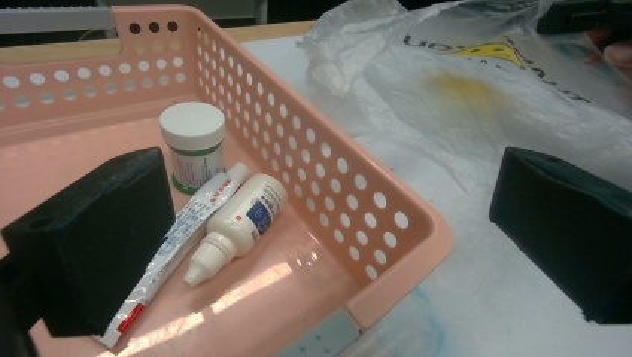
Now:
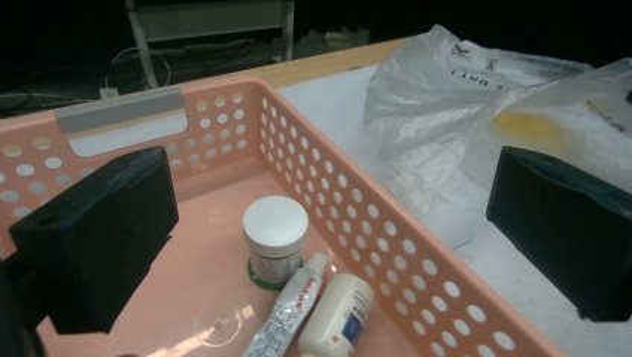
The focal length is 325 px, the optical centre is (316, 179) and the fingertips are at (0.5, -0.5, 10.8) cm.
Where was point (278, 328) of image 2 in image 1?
[189, 216]
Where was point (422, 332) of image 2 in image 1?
[327, 223]
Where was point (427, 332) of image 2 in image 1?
[330, 221]
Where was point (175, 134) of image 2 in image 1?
[107, 56]
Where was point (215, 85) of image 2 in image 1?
[148, 9]
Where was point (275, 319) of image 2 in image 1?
[187, 209]
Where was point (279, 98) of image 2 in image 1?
[212, 26]
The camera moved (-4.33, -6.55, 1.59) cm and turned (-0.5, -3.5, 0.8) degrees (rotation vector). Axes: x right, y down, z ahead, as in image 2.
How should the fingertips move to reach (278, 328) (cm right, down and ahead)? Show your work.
Same point in image 1: (189, 216)
Lens distortion: small
Corrected for the turn = (189, 216) rotated by (0.5, 3.5, -0.8) degrees = (212, 214)
Shift in y = 214 - 328 = -114 px
Pixels from centre = 214 - 179 = 35 px
Depth = (focal length · move down - pixels from centre · move ahead) / shift = (325 · (-6.55) - 35 · 1.59) / (-114) = (-2128.75 - 55.65) / (-114) = -2184.4 / (-114) = 19.2 cm
Right of the camera = (x - centre x) · depth / focal length = (278 - 316) · 19.2 / 325 = -2.2 cm
Down from the camera = (y - centre y) · depth / focal length = (328 - 179) · 19.2 / 325 = 8.8 cm
From the fingertips = (right, down, depth) - fingertips = (-2.2, 8.8, 19.2) - (0.5, -0.5, 10.8) = (-2.7, 9.3, 8.4) cm
Would the fingertips close on that exact spot? no
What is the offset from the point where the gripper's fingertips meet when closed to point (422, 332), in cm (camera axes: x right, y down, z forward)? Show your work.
Same point in image 1: (327, 223)
Lens distortion: small
Corrected for the turn = (327, 223) rotated by (0.5, 3.5, -0.8) degrees = (348, 220)
Shift in y = 220 - 332 = -112 px
Pixels from centre = 220 - 179 = 41 px
Depth = (focal length · move down - pixels from centre · move ahead) / shift = (325 · (-6.55) - 41 · 1.59) / (-112) = (-2128.75 - 65.19) / (-112) = -2193.94 / (-112) = 19.6 cm
Right of the camera ≈ 6.5 cm
Down from the camera ≈ 9.4 cm
From the fingertips = (right, down, depth) - fingertips = (6.5, 9.4, 19.6) - (0.5, -0.5, 10.8) = (6.0, 9.9, 8.8) cm
Would the fingertips close on that exact spot? no
